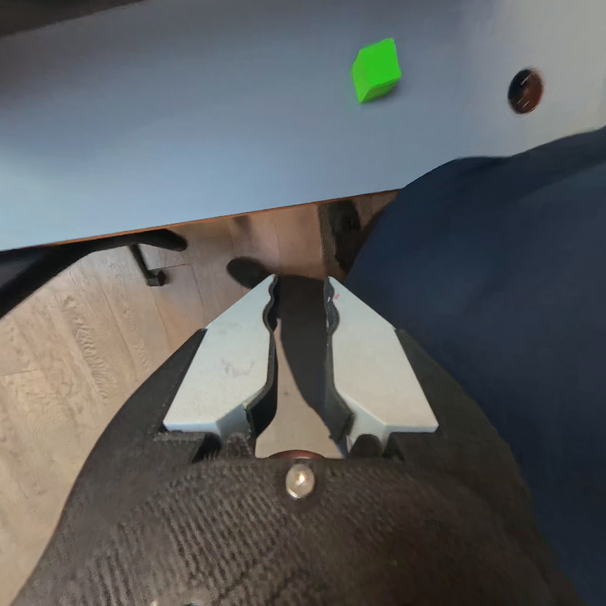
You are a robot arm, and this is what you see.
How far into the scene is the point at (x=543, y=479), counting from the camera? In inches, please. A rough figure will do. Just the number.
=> 4
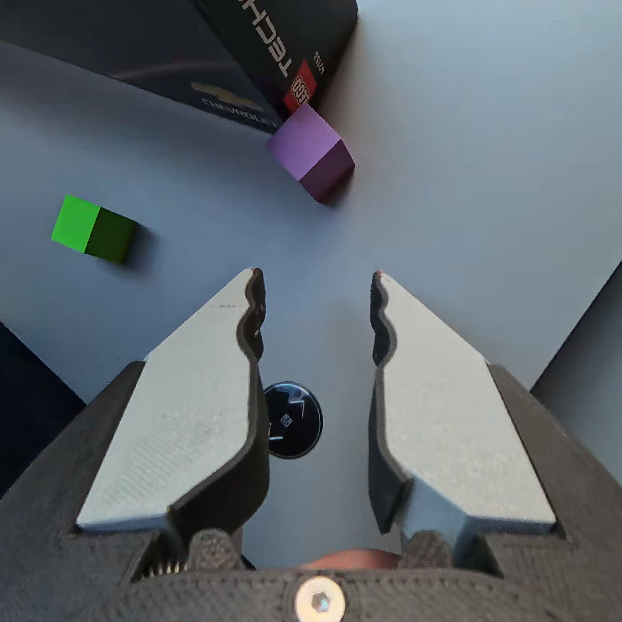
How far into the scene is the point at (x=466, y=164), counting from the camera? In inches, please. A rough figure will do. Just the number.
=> 7
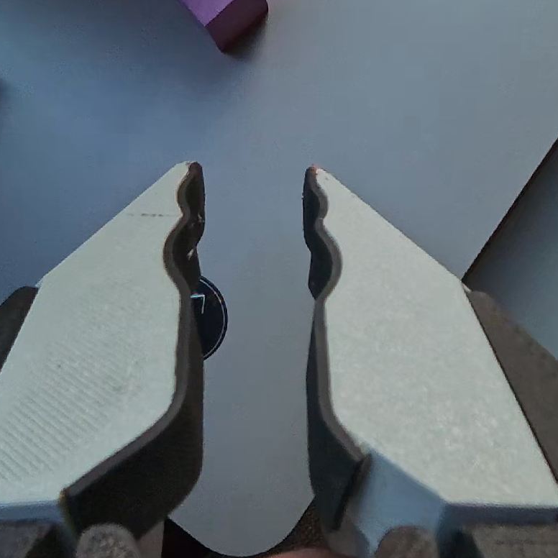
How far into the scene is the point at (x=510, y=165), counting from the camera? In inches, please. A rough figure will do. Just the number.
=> 8
